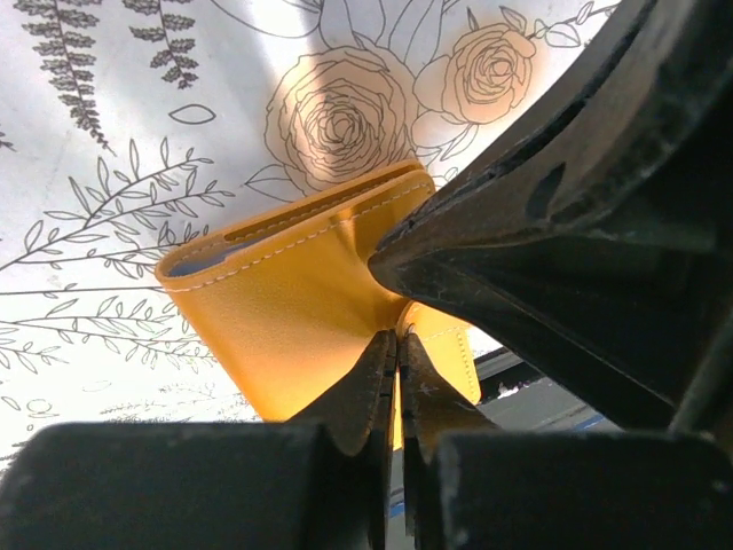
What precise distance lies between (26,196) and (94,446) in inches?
4.07

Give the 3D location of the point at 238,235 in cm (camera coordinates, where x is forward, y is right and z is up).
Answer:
(13.3, -3.3, 1.0)

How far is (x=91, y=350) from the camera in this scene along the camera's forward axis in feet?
0.475

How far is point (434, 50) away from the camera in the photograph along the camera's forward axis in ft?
0.398

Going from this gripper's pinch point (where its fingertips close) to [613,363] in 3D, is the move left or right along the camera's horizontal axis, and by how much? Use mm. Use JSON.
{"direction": "right", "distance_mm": 33}

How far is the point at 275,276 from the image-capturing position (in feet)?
0.422

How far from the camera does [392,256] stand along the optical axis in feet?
0.382

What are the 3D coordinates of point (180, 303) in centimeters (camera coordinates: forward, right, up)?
(12.7, -4.6, -0.7)

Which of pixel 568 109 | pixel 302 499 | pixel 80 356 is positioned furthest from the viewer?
pixel 80 356

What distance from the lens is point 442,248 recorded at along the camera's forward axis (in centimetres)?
9.5

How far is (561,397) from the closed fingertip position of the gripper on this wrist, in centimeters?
14.1

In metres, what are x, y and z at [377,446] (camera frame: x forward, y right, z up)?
(0.069, 0.002, -0.024)

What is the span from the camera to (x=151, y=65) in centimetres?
10.7

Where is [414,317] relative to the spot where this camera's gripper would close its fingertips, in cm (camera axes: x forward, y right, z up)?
(0.2, 0.6, 0.7)

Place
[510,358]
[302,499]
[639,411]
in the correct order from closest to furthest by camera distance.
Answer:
[302,499], [639,411], [510,358]

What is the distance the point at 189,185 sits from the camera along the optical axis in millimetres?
124

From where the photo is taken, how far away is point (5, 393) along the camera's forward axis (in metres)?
0.146

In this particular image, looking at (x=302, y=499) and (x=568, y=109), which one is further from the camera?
(x=568, y=109)

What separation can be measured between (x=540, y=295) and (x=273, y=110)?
75mm

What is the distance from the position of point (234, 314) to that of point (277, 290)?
0.50 inches

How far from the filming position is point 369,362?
115 mm

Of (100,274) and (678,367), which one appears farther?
(100,274)

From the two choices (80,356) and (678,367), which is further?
(80,356)

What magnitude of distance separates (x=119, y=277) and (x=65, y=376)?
0.039m

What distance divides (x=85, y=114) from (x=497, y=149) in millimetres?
87

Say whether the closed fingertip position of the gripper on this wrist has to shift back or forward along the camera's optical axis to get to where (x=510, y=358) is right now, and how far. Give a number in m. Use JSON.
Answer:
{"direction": "forward", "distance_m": 0.068}

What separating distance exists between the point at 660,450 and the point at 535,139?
0.190 feet
